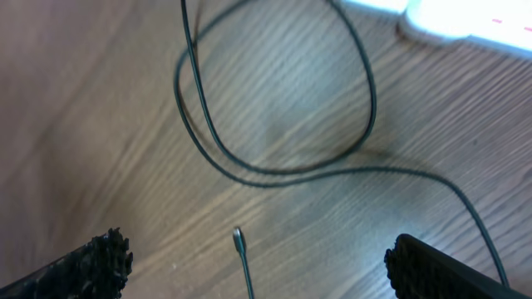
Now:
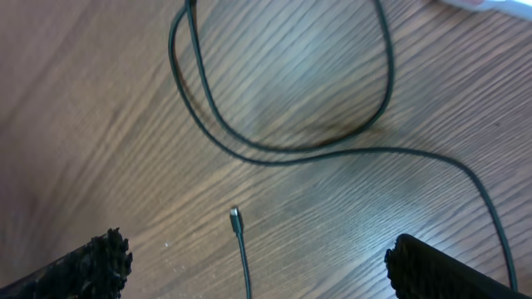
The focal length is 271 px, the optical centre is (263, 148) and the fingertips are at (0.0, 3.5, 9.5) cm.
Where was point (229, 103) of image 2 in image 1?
[229, 131]
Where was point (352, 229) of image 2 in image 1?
[348, 246]
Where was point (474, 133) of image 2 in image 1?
[454, 151]
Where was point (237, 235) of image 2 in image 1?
[240, 255]
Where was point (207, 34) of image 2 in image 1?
[208, 71]
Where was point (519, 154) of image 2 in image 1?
[499, 169]
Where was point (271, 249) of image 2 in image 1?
[273, 267]
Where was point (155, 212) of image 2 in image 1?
[163, 234]
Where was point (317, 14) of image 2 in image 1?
[304, 51]
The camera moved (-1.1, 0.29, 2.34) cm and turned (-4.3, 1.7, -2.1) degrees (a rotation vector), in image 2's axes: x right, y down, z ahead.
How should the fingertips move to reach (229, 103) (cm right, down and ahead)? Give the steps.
Same point in image 1: (229, 131)
Lens distortion: small
With the camera's turn undone = (229, 131) rotated by (4.3, -1.7, 2.1) degrees = (222, 109)
Shift in x = 222 − 229 = -7 px, too small to triangulate
Depth ≈ 26.7 cm
Right of the camera = (x − centre x) × depth / focal length = (229 − 263) × 26.7 / 271 = -3.3 cm
Down from the camera = (y − centre y) × depth / focal length = (103 − 148) × 26.7 / 271 = -4.4 cm
From the fingertips = (right, down, depth) − fingertips = (-3.3, -4.4, 26.7) − (0.0, 3.5, 9.5) = (-3.3, -7.9, 17.2) cm
Would closing now pinch that exact spot? no
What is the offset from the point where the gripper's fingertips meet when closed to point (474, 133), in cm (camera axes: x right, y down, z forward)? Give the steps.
Same point in image 1: (454, 151)
Lens distortion: small
With the camera's turn undone = (454, 151) rotated by (4.3, -1.7, 2.1) degrees = (443, 138)
Shift in x = 443 − 474 = -31 px
Pixels from centre = 443 − 263 = 180 px
Depth = (focal length × move right − pixels from centre × move ahead) / shift = (271 × (-1.1) − 180 × 2.34) / (-31) = (-298.1 − 421.2) / (-31) = -719.3 / (-31) = 23.2 cm
Right of the camera ≈ 18.3 cm
Down from the camera ≈ -1.3 cm
From the fingertips = (right, down, depth) − fingertips = (18.3, -1.3, 23.2) − (0.0, 3.5, 9.5) = (18.3, -4.8, 13.7) cm
Would closing now pinch that exact spot? no
